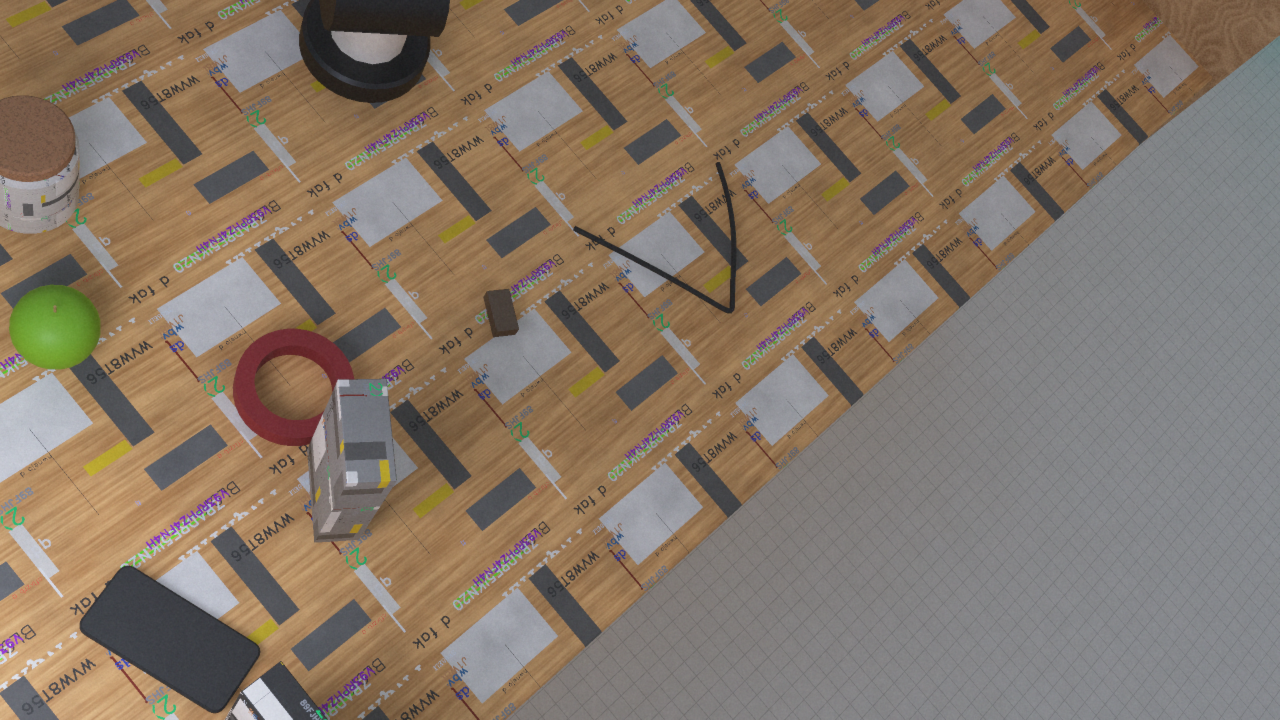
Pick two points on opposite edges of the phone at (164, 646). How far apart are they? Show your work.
Real span ≈ 6.9 cm
Edge pixels: (148, 673), (192, 603)
Span in pixels = √((192 − 148)² + (673 − 603)²) = 83 px
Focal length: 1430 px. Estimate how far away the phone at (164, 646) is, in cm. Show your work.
Depth = focal length × real span / span in pixels = 1430 × 6.9 / 83 = 118.9 cm
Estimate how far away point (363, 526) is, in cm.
129.9
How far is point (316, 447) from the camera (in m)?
1.30
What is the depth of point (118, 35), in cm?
145.2
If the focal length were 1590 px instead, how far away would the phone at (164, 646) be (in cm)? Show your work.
Depth = focal length × real span / span in pixels = 1590 × 6.9 / 83 = 132.2 cm
